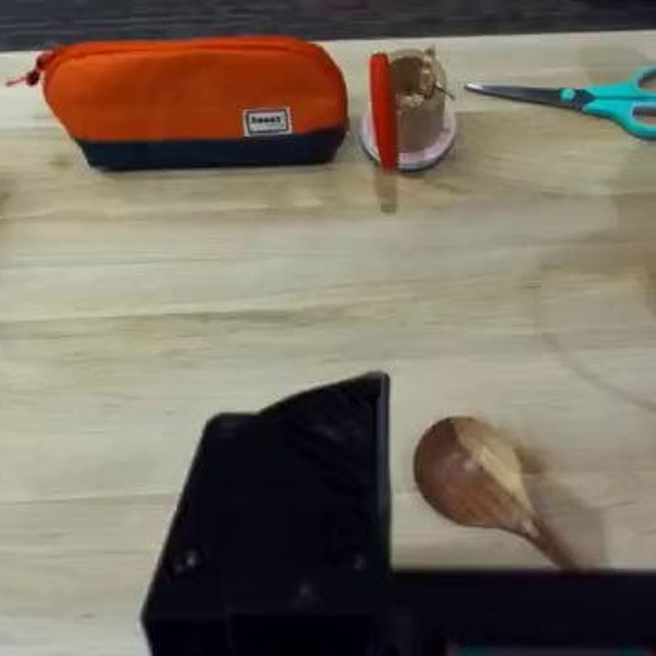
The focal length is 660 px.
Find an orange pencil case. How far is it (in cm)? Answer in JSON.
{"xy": [232, 101], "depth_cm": 50.9}
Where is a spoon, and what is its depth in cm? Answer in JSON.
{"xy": [471, 481], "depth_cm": 46.5}
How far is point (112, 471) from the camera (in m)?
0.472
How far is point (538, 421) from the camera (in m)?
0.488
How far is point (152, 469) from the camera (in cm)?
47.3
